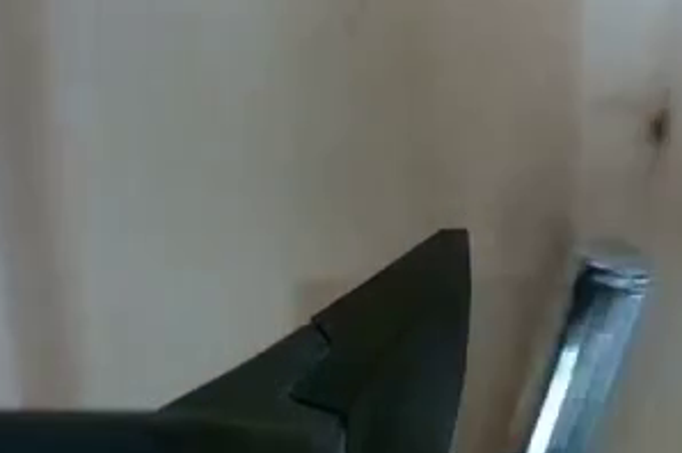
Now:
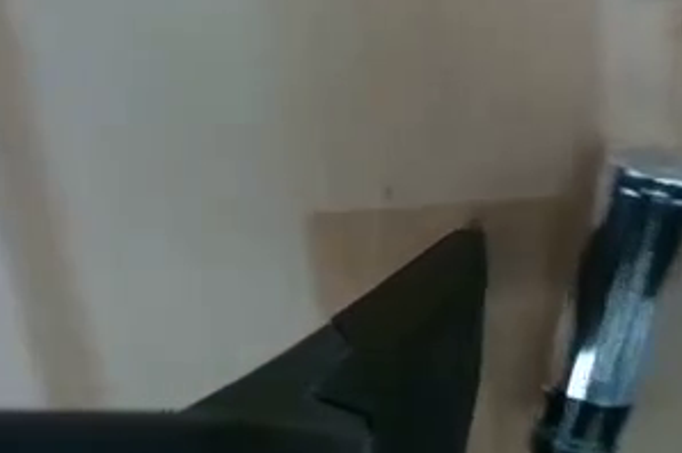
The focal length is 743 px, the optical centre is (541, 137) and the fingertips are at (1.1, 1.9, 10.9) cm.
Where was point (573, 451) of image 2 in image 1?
out of view
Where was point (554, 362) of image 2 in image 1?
[515, 431]
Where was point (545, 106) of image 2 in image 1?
[522, 197]
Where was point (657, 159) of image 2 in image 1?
[620, 250]
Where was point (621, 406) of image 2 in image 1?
out of view
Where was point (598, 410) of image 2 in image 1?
out of view
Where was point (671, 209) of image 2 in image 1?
[630, 296]
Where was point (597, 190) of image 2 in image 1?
[563, 277]
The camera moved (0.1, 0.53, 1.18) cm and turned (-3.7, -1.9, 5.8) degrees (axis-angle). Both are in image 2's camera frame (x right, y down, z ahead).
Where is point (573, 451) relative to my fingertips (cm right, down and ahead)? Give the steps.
Same point in image 1: out of view, so can't triangulate
Depth by eye ≈ 10.3 cm
Right of the camera = (x - centre x) · depth / focal length = (573 - 541) · 10.3 / 743 = 0.4 cm
Down from the camera = (y - centre y) · depth / focal length = (451 - 137) · 10.3 / 743 = 4.4 cm
From the fingertips = (right, down, depth) - fingertips = (0.4, 4.4, 10.3) - (1.1, 1.9, 10.9) = (-0.7, 2.5, -0.6) cm
Would the fingertips close on that exact spot? no
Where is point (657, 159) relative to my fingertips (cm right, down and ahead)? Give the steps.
Same point in image 1: (620, 250)
Lens distortion: small
Without the rotation = (620, 250) rotated by (3.7, 1.9, -5.8) degrees = (653, 192)
Shift in y = 192 - 159 = 33 px
Pixels from centre = 192 - 137 = 55 px
Depth = (focal length · move down - pixels from centre · move ahead) / shift = (743 · 0.53 - 55 · 1.18) / 33 = (393.79 - 64.9) / 33 = 328.89 / 33 = 10.0 cm
Right of the camera = (x - centre x) · depth / focal length = (657 - 541) · 10.0 / 743 = 1.6 cm
Down from the camera = (y - centre y) · depth / focal length = (159 - 137) · 10.0 / 743 = 0.3 cm
From the fingertips = (right, down, depth) - fingertips = (1.6, 0.3, 10.0) - (1.1, 1.9, 10.9) = (0.5, -1.6, -0.9) cm
Would the fingertips close on that exact spot? maybe
